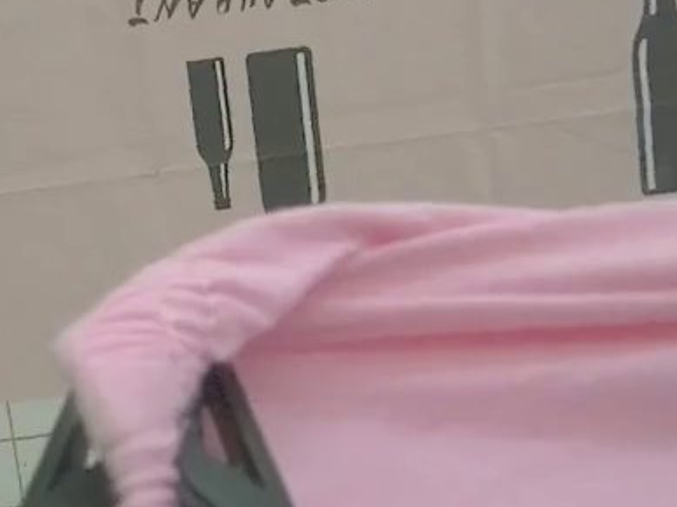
Checking: how far is the point at <81, 142> from my camera right now, in inches? Answer in JSON.
Answer:
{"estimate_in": 22.4}
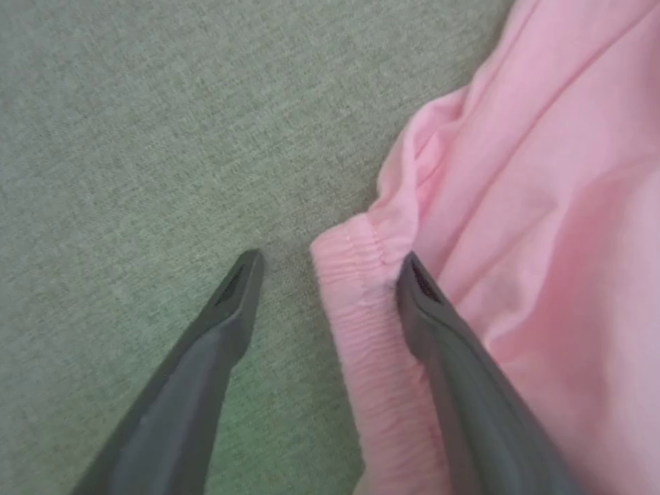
Checking: how far is the point at <153, 67> from my camera right now, in inches? Answer in JSON.
Answer:
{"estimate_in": 4.0}
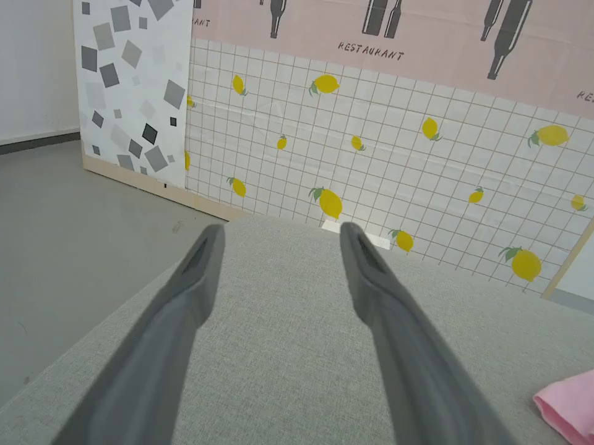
Checking: how far is the lemon-print panel at pixel <401, 155> from my camera right now, in inches? Answer in JSON.
Answer:
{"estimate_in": 35.4}
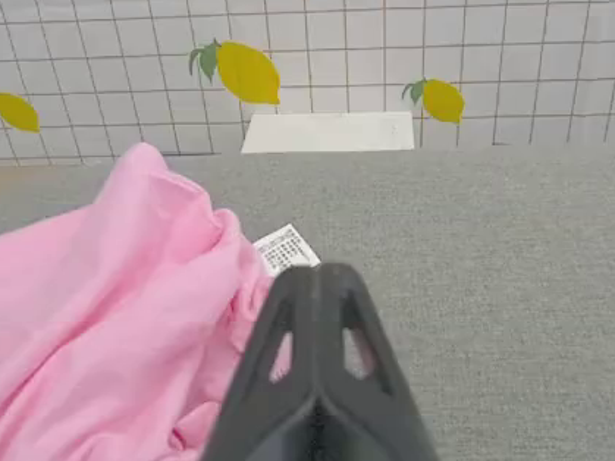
Checking: how far is the point at <383, 9> from my camera right now, in inches? Answer in JSON.
Answer:
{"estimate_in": 35.1}
